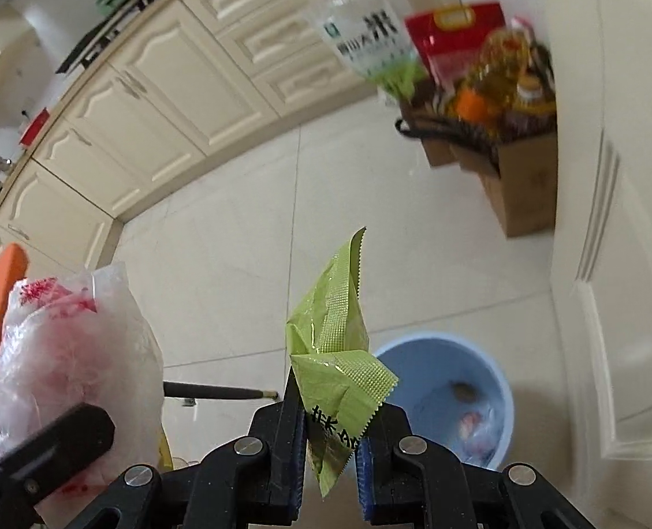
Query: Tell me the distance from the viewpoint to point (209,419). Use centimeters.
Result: approx. 94.0 cm
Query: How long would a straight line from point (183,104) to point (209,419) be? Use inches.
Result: approx. 47.4 in
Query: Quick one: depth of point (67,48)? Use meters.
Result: approx. 1.352 m
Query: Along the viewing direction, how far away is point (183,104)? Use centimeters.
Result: approx. 128.8 cm
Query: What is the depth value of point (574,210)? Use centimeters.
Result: approx. 37.9 cm
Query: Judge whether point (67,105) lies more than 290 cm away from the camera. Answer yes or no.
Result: no
